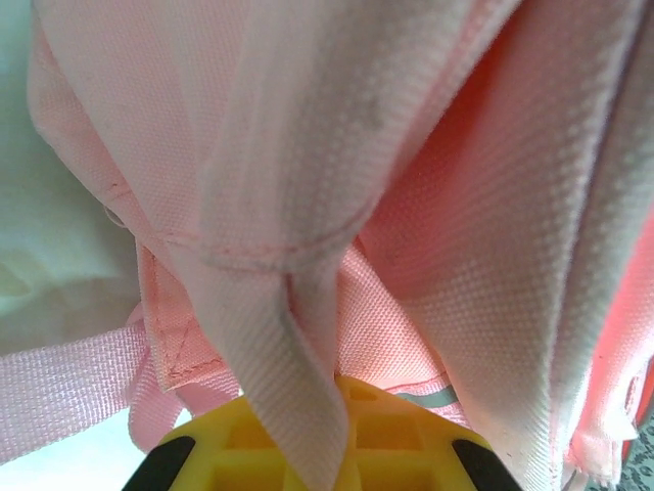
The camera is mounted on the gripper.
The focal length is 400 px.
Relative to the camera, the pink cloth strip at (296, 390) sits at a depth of 6.1 cm.
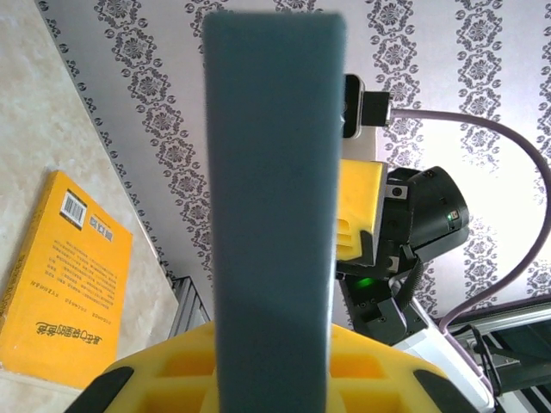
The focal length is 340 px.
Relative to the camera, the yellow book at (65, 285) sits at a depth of 33.8 cm.
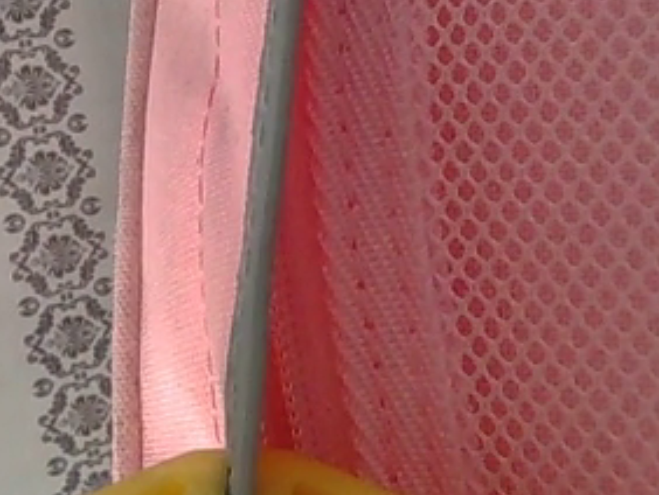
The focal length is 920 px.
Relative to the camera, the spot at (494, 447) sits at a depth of 10.3 cm.
